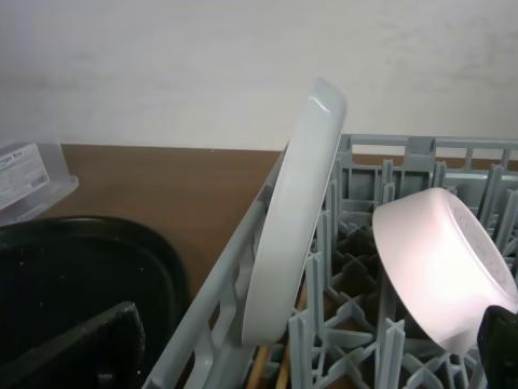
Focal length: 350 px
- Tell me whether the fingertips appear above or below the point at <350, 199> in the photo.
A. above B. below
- B.
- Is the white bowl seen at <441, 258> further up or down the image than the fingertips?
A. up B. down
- A.
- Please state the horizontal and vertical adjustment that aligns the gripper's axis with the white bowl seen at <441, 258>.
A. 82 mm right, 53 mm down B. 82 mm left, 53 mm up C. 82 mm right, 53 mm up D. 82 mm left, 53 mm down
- A.
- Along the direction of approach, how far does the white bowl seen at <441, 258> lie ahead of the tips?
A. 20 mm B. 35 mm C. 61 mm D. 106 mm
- D.
